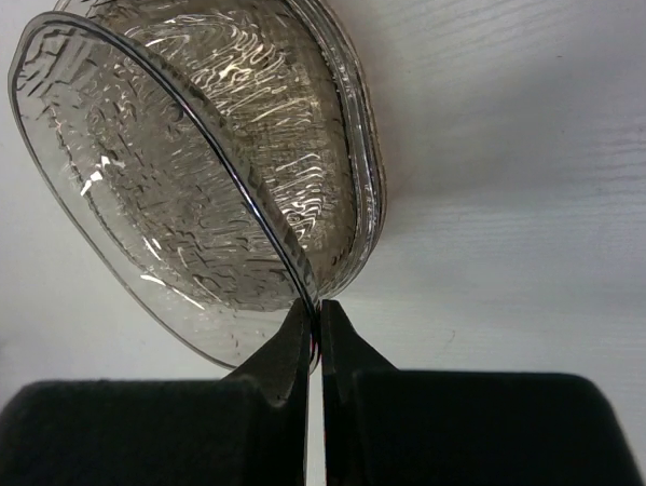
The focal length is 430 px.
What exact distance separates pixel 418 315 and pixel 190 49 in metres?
0.15

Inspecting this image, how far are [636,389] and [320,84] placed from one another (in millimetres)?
178

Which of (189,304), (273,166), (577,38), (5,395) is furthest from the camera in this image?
(5,395)

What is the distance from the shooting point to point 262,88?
0.522ft

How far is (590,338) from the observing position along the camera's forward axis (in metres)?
0.17

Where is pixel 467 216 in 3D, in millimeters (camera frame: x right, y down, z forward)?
(58, -11, 171)

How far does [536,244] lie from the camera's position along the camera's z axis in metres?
0.16

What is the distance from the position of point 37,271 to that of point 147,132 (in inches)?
12.15

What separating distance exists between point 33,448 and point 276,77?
5.80 inches

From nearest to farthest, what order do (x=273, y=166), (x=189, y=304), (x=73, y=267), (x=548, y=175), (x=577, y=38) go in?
(x=577, y=38)
(x=548, y=175)
(x=273, y=166)
(x=189, y=304)
(x=73, y=267)

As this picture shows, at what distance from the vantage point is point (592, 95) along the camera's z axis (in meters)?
0.13

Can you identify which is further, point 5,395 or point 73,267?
point 5,395

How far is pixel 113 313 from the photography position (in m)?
0.35

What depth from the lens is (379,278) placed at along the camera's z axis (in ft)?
0.68

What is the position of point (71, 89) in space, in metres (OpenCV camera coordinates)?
(-0.097, -0.059, 0.161)

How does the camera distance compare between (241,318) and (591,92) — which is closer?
(591,92)

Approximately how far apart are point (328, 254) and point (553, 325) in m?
0.10

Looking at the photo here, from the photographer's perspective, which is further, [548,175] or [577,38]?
[548,175]

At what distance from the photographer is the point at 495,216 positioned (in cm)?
16.6

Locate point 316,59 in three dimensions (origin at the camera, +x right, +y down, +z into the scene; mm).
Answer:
(-2, -66, 152)

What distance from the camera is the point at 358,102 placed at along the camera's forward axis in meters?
0.16

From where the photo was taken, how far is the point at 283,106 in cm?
16.1
